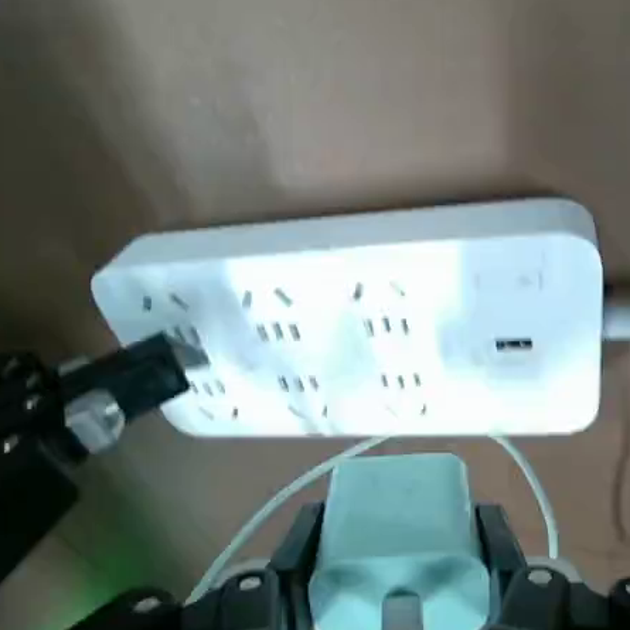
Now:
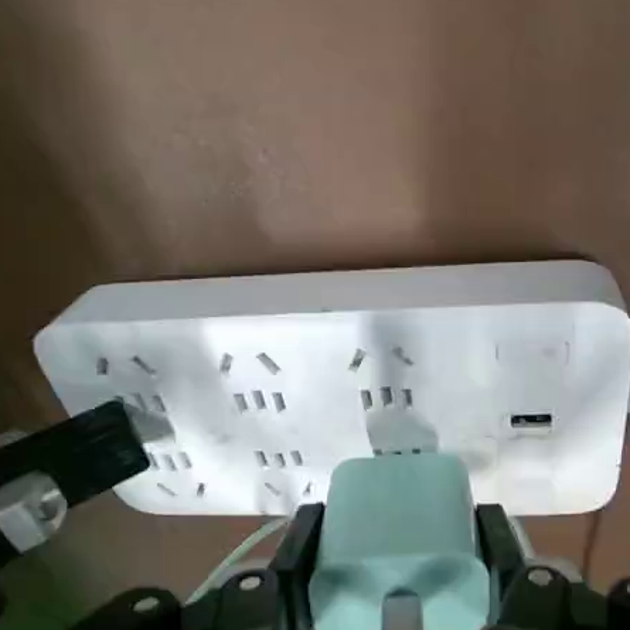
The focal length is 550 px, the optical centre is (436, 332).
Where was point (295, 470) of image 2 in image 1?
[313, 395]
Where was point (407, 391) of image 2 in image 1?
[403, 320]
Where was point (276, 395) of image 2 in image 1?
[292, 327]
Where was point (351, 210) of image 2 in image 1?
[350, 160]
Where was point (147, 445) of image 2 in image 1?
[188, 373]
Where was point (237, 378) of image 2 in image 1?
[257, 312]
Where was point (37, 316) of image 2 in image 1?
[94, 263]
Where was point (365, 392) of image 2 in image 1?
[367, 322]
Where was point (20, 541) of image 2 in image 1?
[90, 444]
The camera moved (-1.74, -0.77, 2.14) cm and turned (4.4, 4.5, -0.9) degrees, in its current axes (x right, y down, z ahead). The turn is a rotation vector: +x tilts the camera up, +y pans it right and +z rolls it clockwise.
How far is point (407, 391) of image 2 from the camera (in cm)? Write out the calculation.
Match in image 1: (403, 320)
Lens distortion: small
Corrected for the turn = (403, 320) rotated by (-4.4, -4.5, 0.9) degrees = (359, 361)
Shift in x = 359 - 407 = -48 px
Pixels from centre = 359 - 436 = -77 px
Depth = (focal length · move right - pixels from centre · move ahead) / shift = (550 · (-1.74) - (-77) · 2.14) / (-48) = (-957 - (-164.78)) / (-48) = -792.22 / (-48) = 16.5 cm
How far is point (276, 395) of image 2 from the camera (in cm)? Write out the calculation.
Match in image 1: (292, 327)
Lens distortion: small
Corrected for the turn = (292, 327) rotated by (-4.4, -4.5, 0.9) degrees = (244, 367)
Shift in x = 244 - 276 = -32 px
Pixels from centre = 244 - 436 = -192 px
Depth = (focal length · move right - pixels from centre · move ahead) / shift = (550 · (-1.74) - (-192) · 2.14) / (-32) = (-957 - (-410.88)) / (-32) = -546.12 / (-32) = 17.1 cm
